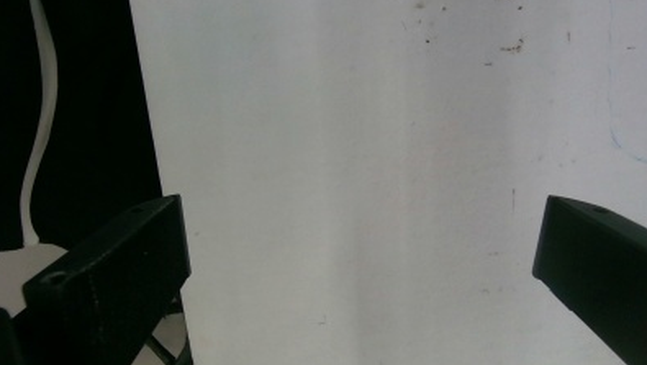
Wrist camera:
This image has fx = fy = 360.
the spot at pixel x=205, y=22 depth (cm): 22.9
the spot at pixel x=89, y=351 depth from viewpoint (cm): 6.1
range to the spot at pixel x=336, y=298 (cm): 25.0
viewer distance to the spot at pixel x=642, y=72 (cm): 22.1
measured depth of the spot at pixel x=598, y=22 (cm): 21.8
